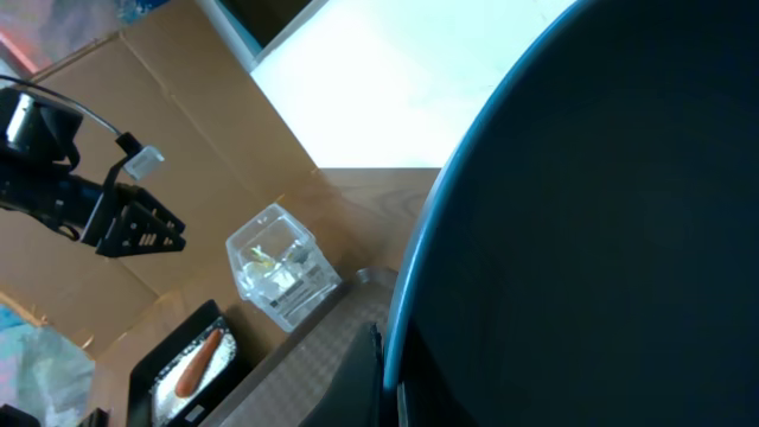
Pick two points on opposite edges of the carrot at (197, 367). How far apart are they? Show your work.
Real span ~ 12.1 cm
Edges: (178, 397), (221, 332)
Span in pixels = sqrt((221 - 178)**2 + (397 - 332)**2) = 78 px
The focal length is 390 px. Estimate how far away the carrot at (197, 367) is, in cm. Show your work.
Depth = focal length * real span / span in pixels = 390 * 12.1 / 78 = 60.5 cm
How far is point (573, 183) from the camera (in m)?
0.11
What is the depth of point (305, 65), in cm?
86.9
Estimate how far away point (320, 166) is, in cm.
123.2
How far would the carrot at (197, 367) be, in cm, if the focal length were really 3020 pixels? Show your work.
Depth = focal length * real span / span in pixels = 3020 * 12.1 / 78 = 468.5 cm
